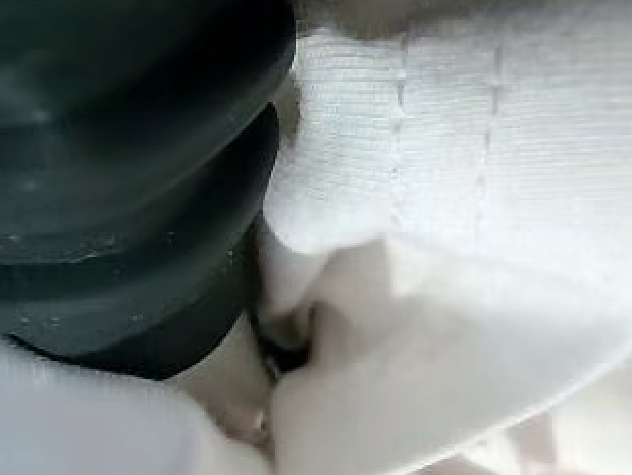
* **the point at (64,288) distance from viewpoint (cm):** 6
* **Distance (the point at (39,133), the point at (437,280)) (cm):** 4
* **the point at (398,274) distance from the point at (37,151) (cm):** 4
